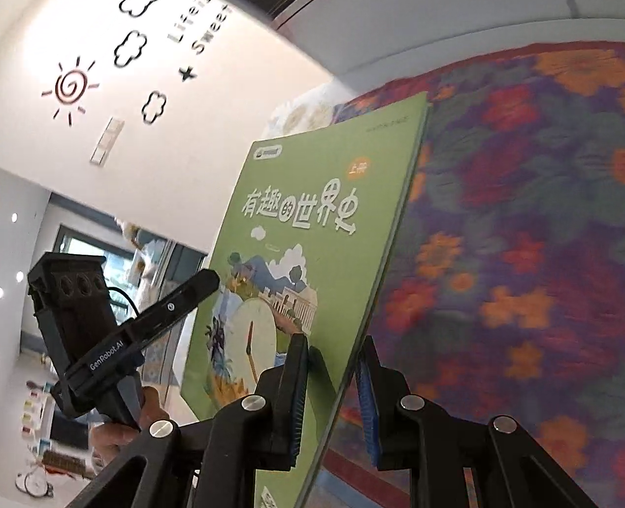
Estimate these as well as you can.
In terms of distance from the camera, does the point at (x=123, y=169) exceed the flowered cloth at pixel (x=569, y=238)? Answer in JSON. Answer: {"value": true}
I need to know if the point at (x=185, y=74) is closer than 200 cm to the camera. Answer in JSON. Answer: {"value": true}
Taking the point at (x=280, y=374) as the reference, how far behind it is the point at (x=257, y=202) in depth? Report lengths in cm. A rough figure will do. Answer in JSON. Answer: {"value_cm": 9}
Compute the depth of the point at (x=143, y=394) in camera coordinates. Report lengths in cm. A rough figure will do. Answer in JSON. Answer: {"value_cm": 21}
What's the distance to the point at (x=314, y=225) from the camera position? Report lengths in cm. A rough figure will do. Answer in JSON. Answer: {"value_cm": 14}
